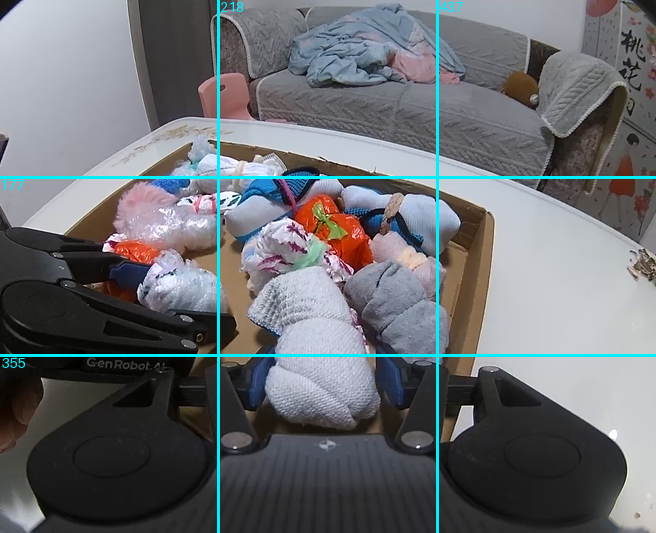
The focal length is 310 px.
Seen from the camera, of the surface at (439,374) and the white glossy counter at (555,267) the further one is the white glossy counter at (555,267).
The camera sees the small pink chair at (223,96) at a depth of 100cm.
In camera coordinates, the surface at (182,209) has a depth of 24cm.
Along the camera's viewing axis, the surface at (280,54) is 118cm out.
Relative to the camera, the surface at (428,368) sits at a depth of 9cm.
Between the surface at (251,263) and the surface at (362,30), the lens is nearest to the surface at (251,263).
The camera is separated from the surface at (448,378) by 9cm.
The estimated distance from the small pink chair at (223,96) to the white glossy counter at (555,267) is 118cm.
